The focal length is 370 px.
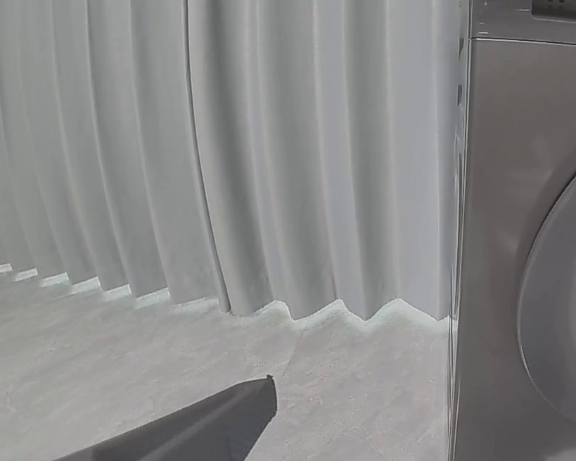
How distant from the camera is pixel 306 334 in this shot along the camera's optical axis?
3.443ft

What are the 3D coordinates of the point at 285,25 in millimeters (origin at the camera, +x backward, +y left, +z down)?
(-821, 33, -479)

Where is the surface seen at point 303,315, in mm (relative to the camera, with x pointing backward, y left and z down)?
(-1108, -39, 251)

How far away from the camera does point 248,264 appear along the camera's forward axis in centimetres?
111.7

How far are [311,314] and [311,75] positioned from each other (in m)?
0.681

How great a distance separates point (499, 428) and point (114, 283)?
1321mm

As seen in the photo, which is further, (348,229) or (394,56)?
(348,229)

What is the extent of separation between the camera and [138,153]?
1.131m

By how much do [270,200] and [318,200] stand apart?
0.128 meters

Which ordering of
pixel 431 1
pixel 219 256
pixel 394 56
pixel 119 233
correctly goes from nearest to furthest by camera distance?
pixel 431 1 < pixel 394 56 < pixel 219 256 < pixel 119 233

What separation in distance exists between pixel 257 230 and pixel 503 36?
905 millimetres

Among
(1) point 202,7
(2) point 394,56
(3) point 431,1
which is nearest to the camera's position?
(3) point 431,1

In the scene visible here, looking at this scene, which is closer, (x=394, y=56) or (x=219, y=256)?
(x=394, y=56)

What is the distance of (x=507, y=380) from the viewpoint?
388 mm

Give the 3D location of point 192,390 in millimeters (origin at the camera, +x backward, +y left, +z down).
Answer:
(-925, 255, 391)

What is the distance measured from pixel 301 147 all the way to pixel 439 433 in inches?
29.03

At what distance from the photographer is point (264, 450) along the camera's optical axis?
0.734 metres

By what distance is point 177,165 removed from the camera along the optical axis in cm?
106.6

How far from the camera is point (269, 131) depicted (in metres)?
0.910

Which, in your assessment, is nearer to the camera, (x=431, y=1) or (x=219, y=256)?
(x=431, y=1)

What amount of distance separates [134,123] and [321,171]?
0.578 meters

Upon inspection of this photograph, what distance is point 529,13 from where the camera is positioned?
0.227m

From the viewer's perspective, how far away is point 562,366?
1.056ft
